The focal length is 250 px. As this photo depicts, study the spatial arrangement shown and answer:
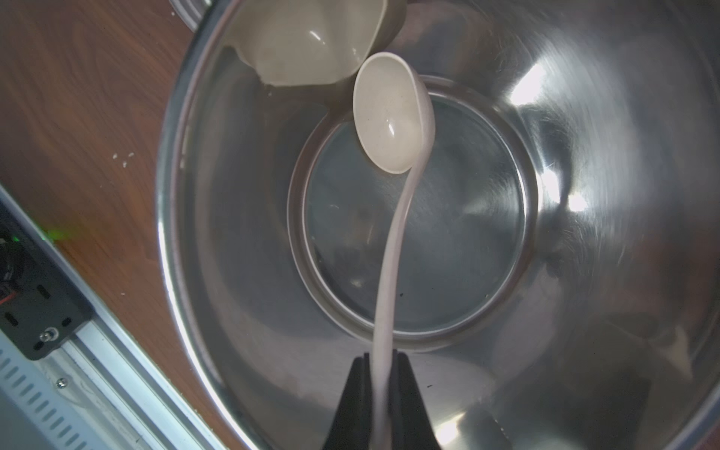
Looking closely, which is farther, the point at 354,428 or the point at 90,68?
the point at 90,68

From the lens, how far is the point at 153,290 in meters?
0.273

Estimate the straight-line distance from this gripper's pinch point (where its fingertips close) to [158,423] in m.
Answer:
0.329

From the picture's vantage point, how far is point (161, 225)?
0.306 ft

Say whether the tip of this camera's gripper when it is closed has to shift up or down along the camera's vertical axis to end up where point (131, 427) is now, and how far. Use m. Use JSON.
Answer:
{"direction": "down", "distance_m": 0.155}

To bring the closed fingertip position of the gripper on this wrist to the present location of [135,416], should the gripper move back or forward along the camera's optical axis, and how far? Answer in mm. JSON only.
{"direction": "forward", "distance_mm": 180}

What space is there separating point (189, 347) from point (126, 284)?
0.860ft

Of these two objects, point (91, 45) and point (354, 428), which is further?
point (91, 45)

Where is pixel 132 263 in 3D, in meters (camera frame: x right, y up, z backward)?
(-0.254, -0.037, -0.272)

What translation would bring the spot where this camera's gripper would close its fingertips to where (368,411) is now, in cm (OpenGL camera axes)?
(0.0, 0.5, 2.8)

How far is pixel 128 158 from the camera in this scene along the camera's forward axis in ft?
0.884

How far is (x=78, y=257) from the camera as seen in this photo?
10.69 inches

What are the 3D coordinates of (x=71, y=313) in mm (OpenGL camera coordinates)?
(-311, -85, -265)

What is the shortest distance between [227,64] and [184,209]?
58 millimetres

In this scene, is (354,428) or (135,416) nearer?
(354,428)

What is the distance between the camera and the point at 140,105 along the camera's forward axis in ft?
0.883

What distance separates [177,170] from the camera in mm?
93

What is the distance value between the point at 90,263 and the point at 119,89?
0.177 metres

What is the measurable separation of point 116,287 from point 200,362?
0.272m

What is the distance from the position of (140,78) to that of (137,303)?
0.739 feet

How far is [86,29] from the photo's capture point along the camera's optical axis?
26.6 centimetres

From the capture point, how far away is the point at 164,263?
0.094 metres

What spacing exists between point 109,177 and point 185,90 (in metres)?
0.275

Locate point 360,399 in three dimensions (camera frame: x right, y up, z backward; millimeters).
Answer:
(-2, -46, -71)

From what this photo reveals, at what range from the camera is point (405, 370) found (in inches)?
3.01
